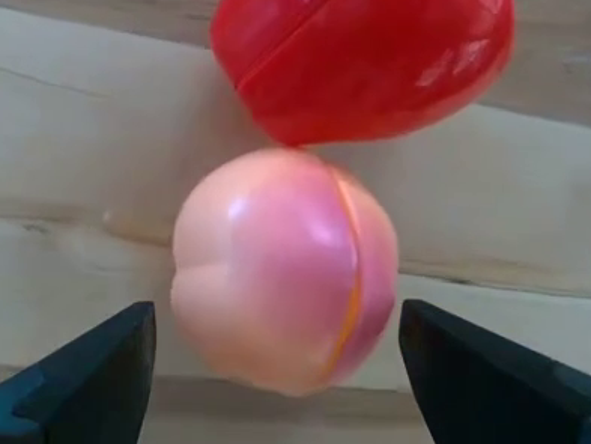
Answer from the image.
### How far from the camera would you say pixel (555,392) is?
0.068 m

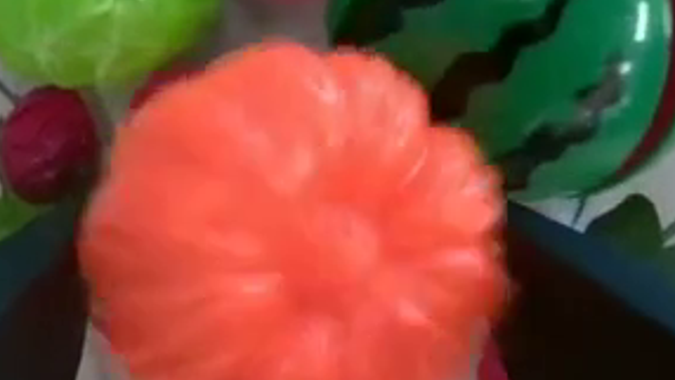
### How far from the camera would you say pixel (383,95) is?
0.090 m

